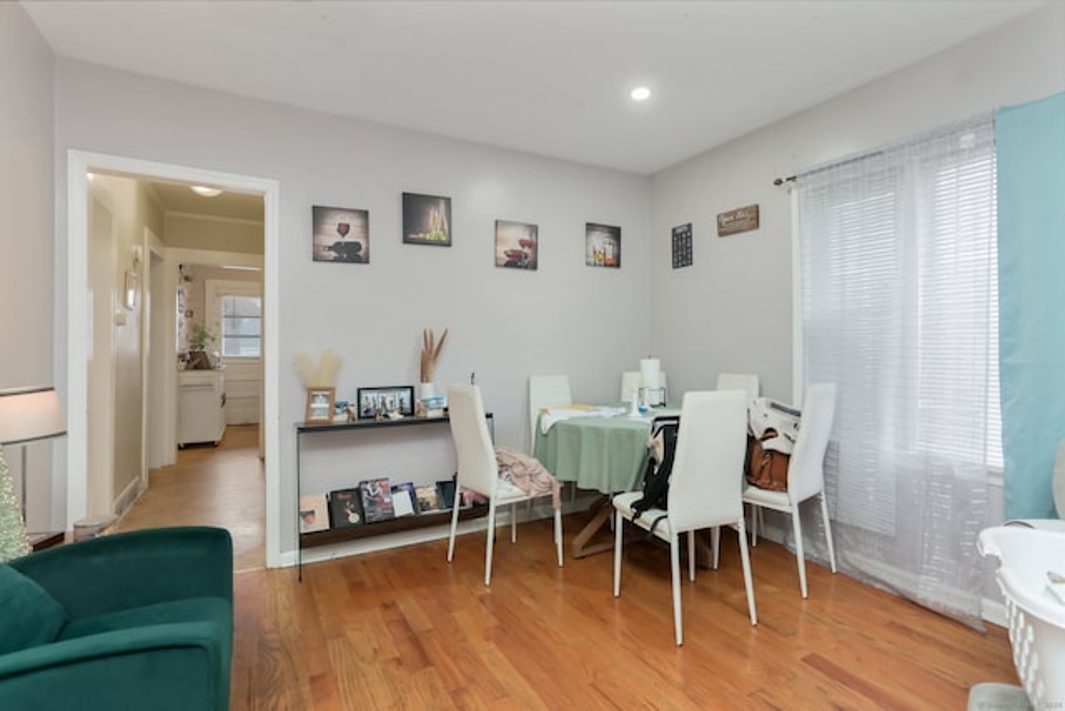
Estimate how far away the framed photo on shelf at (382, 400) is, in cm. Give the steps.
Edge pixels: (356, 403), (415, 400)
True size ≈ 36.0 cm
Apparent size = sqrt((415 - 356)^2 + (403 - 400)^2) = 59 px
Focal length ≈ 530 px
Distance = focal length * true size / apparent size = 530 * 36.0 / 59 = 323.4 cm
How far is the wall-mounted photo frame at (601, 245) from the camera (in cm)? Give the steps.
Edge pixels: (603, 224), (603, 267)
True size ≈ 33.6 cm
Apparent size = 267 - 224 = 43 px
Distance = focal length * true size / apparent size = 530 * 33.6 / 43 = 414.1 cm
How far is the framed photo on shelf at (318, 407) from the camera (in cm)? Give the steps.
Edge pixels: (320, 387), (320, 424)
True size ≈ 20.7 cm
Apparent size = 424 - 387 = 37 px
Distance = focal length * true size / apparent size = 530 * 20.7 / 37 = 296.5 cm
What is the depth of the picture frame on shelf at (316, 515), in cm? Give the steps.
Edge pixels: (314, 493), (314, 532)
True size ≈ 22.3 cm
Apparent size = 532 - 493 = 39 px
Distance = focal length * true size / apparent size = 530 * 22.3 / 39 = 303.1 cm
